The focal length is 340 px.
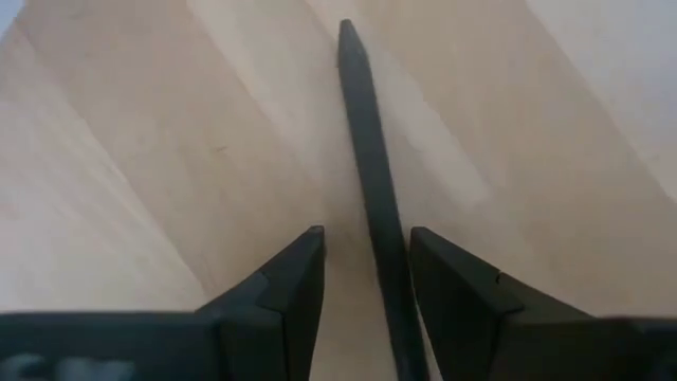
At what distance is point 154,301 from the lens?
0.10m

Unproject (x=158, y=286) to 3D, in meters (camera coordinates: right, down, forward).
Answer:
(-0.055, 0.030, 0.103)

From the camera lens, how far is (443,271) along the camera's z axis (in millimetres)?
79

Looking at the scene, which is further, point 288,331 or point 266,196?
point 266,196

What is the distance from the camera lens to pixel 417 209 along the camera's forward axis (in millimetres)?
105

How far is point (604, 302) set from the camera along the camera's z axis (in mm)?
105

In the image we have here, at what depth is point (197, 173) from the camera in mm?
105

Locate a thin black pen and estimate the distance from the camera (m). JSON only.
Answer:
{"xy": [372, 191], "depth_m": 0.104}

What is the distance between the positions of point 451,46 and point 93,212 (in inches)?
4.80

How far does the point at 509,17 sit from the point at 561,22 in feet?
0.06

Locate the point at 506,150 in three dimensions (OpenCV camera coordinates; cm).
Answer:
(5.3, -1.2, 10.6)

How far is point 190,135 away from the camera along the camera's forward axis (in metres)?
0.10

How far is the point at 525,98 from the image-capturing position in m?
0.11

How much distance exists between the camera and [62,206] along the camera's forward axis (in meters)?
0.10

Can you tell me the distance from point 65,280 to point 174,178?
0.148 feet

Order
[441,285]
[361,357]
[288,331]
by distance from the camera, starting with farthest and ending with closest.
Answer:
[361,357] → [441,285] → [288,331]

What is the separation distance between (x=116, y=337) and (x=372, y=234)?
0.08 metres

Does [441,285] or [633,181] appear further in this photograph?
[633,181]
